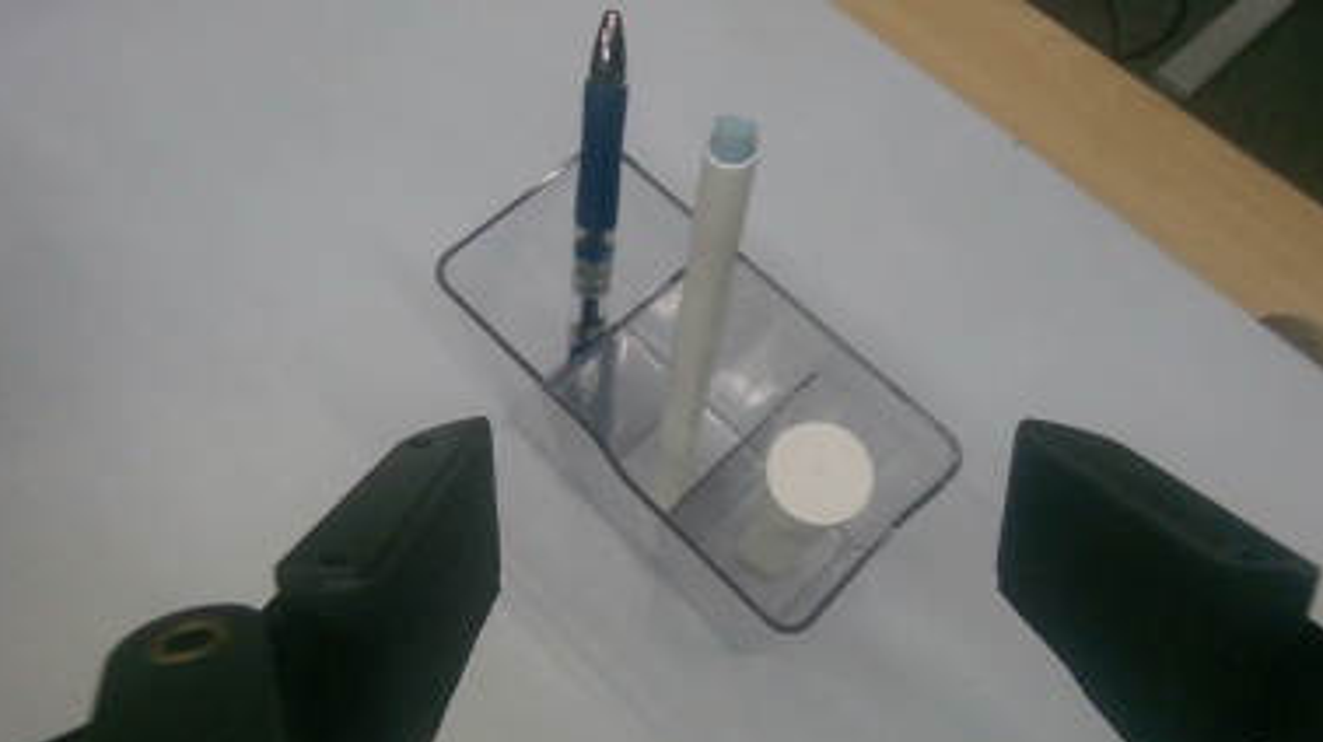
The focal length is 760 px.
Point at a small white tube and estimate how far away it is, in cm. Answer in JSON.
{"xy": [820, 467], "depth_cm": 19.0}
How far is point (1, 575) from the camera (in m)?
0.260
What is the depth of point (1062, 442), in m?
0.090
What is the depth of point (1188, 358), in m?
0.307
